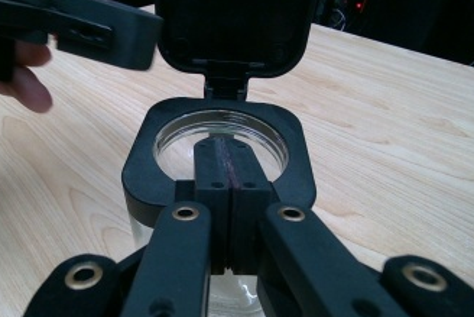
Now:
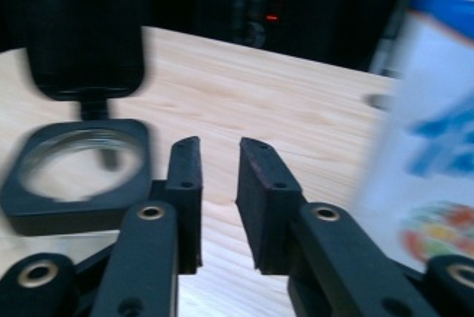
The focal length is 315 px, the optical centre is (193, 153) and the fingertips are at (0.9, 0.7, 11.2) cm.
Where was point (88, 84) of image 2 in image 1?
[229, 58]
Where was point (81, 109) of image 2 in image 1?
[208, 85]
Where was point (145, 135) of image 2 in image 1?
[291, 126]
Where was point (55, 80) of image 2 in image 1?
[188, 48]
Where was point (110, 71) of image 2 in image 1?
[257, 44]
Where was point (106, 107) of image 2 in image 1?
[245, 87]
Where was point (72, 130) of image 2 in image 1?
[204, 109]
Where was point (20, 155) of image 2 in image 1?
[151, 130]
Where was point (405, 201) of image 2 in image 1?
out of view
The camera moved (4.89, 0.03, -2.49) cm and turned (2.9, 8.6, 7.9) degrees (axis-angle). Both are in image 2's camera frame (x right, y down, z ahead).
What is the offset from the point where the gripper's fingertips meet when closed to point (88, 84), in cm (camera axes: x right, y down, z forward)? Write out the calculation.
Same point in image 1: (229, 58)
Lens distortion: small
With the camera's turn undone = (229, 58) rotated by (-2.9, -8.6, -7.9) degrees = (169, 75)
Shift in x = 169 - 88 = 81 px
Pixels from centre = 169 - 193 = -24 px
Depth = (focal length * move right - pixels from centre * move ahead) / shift = (315 * 4.89 - (-24) * (-2.49)) / 81 = (1540.35 - 59.76) / 81 = 1480.59 / 81 = 18.3 cm
Right of the camera = (x - centre x) * depth / focal length = (88 - 193) * 18.3 / 315 = -6.1 cm
Down from the camera = (y - centre y) * depth / focal length = (84 - 153) * 18.3 / 315 = -4.0 cm
From the fingertips = (right, down, depth) - fingertips = (-6.1, -4.0, 18.3) - (0.9, 0.7, 11.2) = (-7.0, -4.7, 7.1) cm
Between the fingers? no
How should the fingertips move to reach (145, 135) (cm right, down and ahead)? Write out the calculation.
Same point in image 1: (291, 126)
Lens distortion: small
With the camera's turn undone = (291, 126) rotated by (-2.9, -8.6, -7.9) degrees = (238, 133)
Shift in x = 238 - 145 = 93 px
Pixels from centre = 238 - 193 = 45 px
Depth = (focal length * move right - pixels from centre * move ahead) / shift = (315 * 4.89 - 45 * (-2.49)) / 93 = (1540.35 - (-112.05)) / 93 = 1652.4 / 93 = 17.8 cm
Right of the camera = (x - centre x) * depth / focal length = (145 - 193) * 17.8 / 315 = -2.7 cm
Down from the camera = (y - centre y) * depth / focal length = (135 - 153) * 17.8 / 315 = -1.0 cm
From the fingertips = (right, down, depth) - fingertips = (-2.7, -1.0, 17.8) - (0.9, 0.7, 11.2) = (-3.6, -1.7, 6.6) cm
Between the fingers? no
